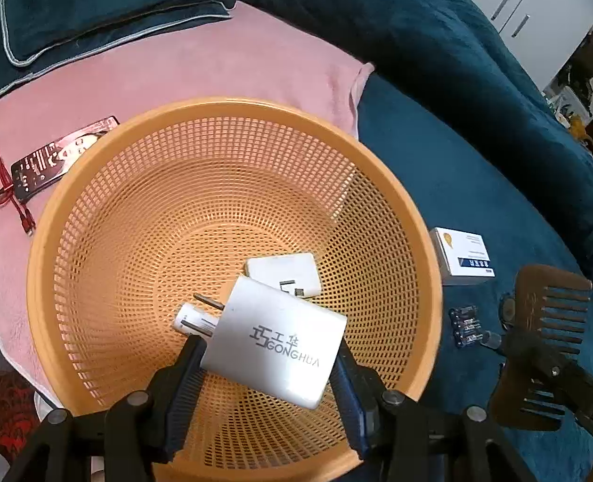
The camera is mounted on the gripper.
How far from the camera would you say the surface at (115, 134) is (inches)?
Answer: 6.6 in
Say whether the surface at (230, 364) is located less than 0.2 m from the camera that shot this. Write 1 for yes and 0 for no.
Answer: 1
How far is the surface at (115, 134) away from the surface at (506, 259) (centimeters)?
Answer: 56.5 cm
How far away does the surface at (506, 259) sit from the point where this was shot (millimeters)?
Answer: 414 mm
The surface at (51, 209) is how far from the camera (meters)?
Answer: 0.129 m
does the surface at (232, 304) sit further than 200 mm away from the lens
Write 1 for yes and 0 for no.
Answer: 0
